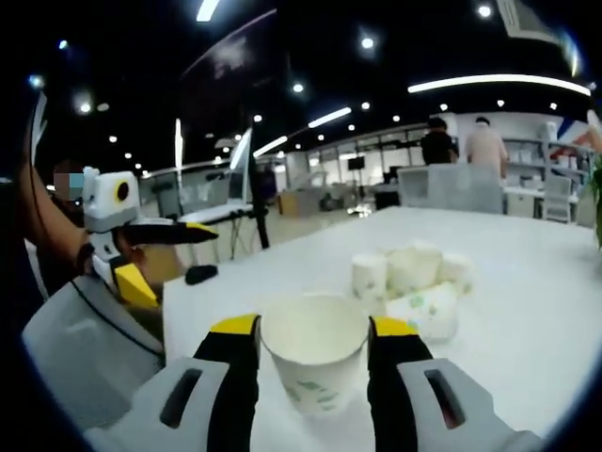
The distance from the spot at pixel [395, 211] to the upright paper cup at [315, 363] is 1.06 meters.
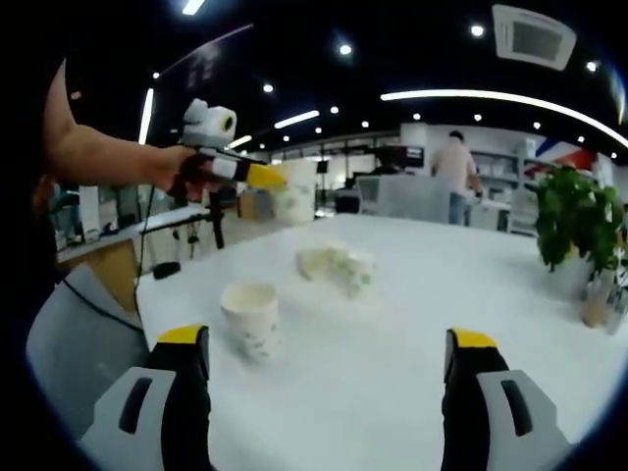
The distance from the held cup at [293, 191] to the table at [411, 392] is 0.28 meters.
